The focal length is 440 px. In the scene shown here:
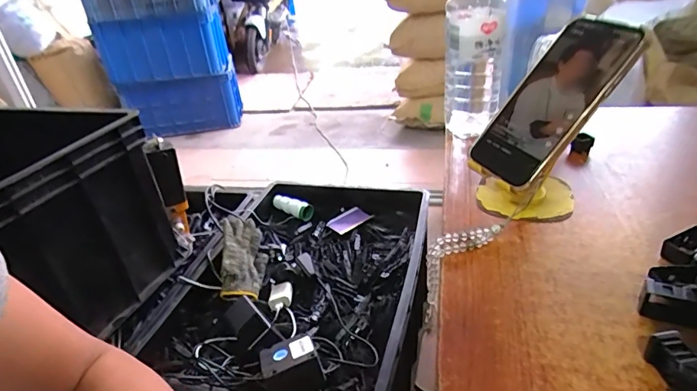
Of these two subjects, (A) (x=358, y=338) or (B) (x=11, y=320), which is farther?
(A) (x=358, y=338)

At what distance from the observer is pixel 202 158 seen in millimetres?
2143

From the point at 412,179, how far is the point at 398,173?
0.068 m

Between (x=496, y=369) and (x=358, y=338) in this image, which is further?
(x=358, y=338)

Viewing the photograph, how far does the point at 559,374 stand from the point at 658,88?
66.5 centimetres

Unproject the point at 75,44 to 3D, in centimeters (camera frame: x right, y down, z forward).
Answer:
(-149.8, -82.8, 240.7)

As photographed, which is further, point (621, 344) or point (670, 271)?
point (670, 271)

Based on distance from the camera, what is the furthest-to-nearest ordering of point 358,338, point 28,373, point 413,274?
1. point 413,274
2. point 358,338
3. point 28,373

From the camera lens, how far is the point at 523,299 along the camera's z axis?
333mm

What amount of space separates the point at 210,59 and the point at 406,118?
3.367ft

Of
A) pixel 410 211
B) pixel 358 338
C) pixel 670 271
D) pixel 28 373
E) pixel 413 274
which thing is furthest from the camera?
pixel 410 211

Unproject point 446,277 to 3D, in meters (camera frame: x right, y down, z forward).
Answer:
(0.081, 0.068, 0.362)

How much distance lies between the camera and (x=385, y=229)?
99.8cm

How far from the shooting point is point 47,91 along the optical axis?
237.4cm

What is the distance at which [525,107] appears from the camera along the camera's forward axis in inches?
16.61

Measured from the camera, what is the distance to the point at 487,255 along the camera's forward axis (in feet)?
1.253

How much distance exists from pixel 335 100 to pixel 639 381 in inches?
97.03

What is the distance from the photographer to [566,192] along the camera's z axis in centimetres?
44.9

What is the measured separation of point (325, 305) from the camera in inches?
32.13

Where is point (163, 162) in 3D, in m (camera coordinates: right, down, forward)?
(-0.385, -0.069, 0.911)

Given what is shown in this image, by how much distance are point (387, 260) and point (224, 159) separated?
1428 millimetres

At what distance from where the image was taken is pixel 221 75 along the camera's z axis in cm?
225.5

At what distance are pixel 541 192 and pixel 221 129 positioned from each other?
206.9cm
